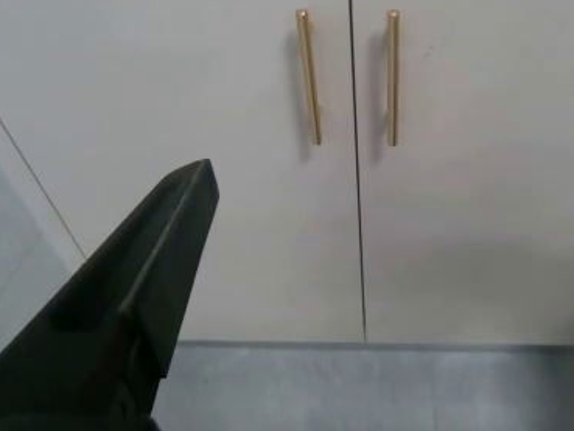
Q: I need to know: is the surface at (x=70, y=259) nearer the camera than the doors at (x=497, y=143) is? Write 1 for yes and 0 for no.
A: 0
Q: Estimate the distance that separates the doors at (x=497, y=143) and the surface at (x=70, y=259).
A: about 64.0 centimetres
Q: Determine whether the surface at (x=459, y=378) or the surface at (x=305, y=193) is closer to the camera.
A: the surface at (x=305, y=193)
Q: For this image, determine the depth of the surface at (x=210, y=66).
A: about 55.6 centimetres
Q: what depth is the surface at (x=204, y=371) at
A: about 106.8 centimetres
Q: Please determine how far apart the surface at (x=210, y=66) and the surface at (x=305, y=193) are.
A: about 20.7 centimetres
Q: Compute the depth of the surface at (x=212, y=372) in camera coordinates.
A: about 106.3 centimetres
